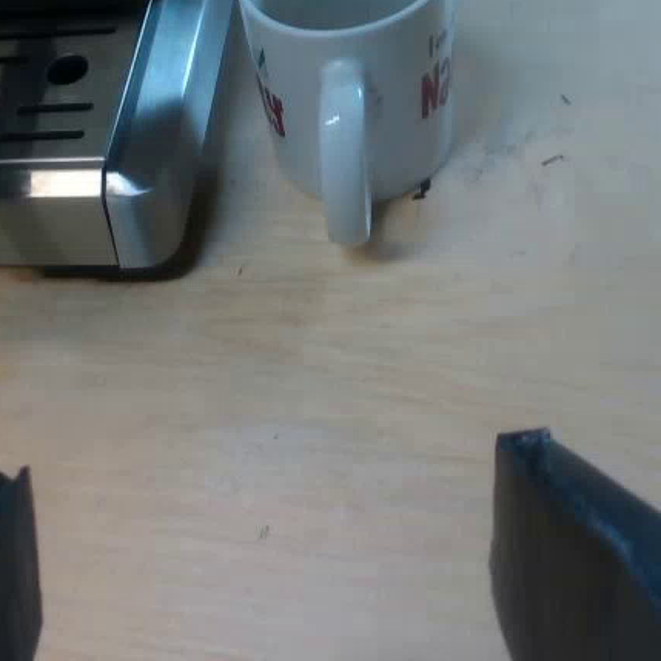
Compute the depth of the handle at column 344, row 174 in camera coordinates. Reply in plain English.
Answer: The camera sees the handle at column 344, row 174 at a depth of 0.335 meters.
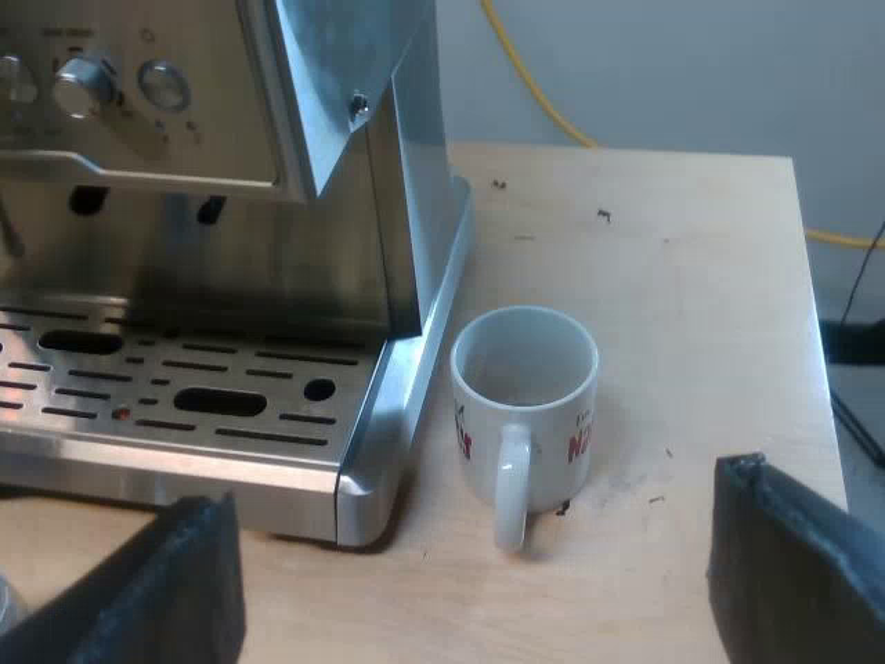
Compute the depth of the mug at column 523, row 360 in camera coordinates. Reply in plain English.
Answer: The camera sees the mug at column 523, row 360 at a depth of 0.507 meters.
